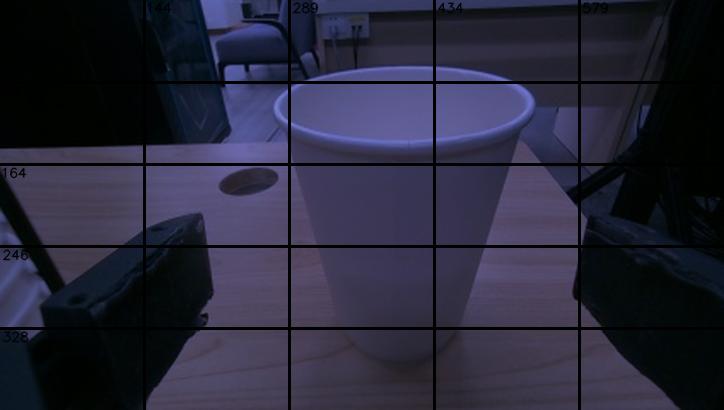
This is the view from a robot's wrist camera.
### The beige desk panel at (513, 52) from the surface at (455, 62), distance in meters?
approx. 0.21 meters

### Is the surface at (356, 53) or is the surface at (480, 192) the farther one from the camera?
the surface at (356, 53)

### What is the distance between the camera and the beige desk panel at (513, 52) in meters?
approx. 1.37 meters

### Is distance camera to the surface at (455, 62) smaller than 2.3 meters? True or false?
true

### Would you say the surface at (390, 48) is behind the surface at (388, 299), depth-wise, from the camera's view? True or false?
true

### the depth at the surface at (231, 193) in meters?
approx. 0.32 meters

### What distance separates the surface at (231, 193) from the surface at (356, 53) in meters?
approx. 1.20 meters

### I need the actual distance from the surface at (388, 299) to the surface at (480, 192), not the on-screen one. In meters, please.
approx. 0.05 meters

